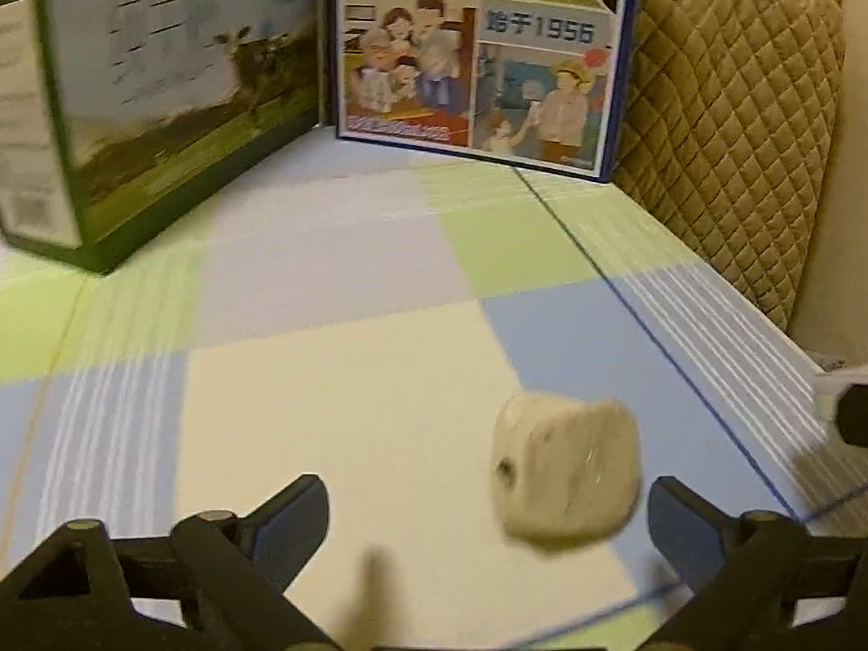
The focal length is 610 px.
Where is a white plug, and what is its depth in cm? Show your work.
Position in the image: (567, 459)
Opposite edges: (560, 542), (570, 398)
Span in the image = √((570 − 560)² + (542 − 398)²) = 144 px
Real span ≈ 4.6 cm
Depth = focal length × real span / span in the image = 610 × 4.6 / 144 = 19.5 cm
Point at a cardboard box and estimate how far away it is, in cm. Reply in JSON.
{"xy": [140, 55], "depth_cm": 28.1}
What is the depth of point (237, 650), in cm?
6.3
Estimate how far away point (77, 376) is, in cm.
24.1
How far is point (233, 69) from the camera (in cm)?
37.1
